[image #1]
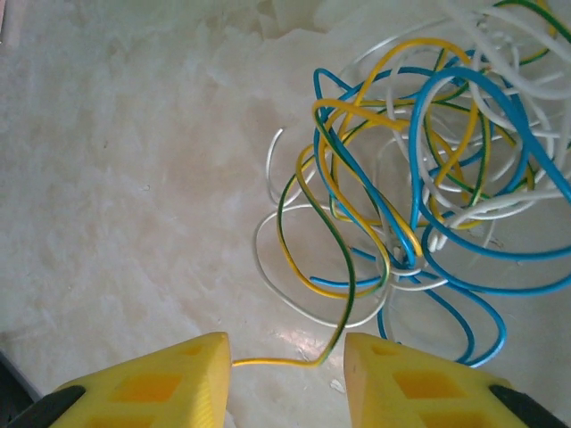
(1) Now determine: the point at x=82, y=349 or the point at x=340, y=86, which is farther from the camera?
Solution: the point at x=82, y=349
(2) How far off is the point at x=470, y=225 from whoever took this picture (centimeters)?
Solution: about 11.5cm
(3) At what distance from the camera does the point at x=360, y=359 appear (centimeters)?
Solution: about 7.6cm
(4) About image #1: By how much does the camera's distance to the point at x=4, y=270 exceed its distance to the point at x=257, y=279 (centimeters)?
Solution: about 14.9cm
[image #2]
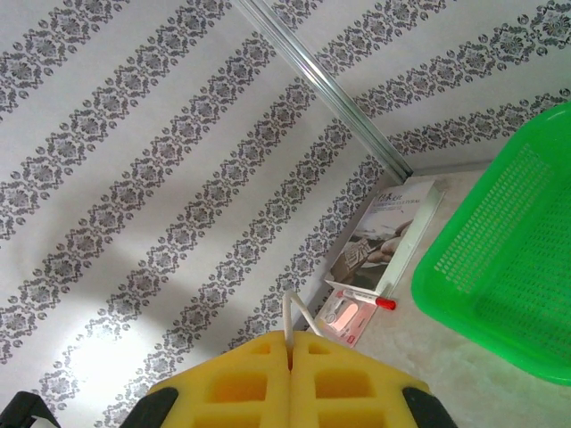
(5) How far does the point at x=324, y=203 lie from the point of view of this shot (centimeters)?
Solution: about 86.8cm
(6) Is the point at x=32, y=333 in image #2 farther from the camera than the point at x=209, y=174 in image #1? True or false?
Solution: true
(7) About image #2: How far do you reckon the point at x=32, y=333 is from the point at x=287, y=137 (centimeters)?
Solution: about 64.3cm
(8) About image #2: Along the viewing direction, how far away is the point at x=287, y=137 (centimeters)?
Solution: about 81.9cm
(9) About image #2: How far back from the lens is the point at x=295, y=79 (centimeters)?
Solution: about 82.0cm
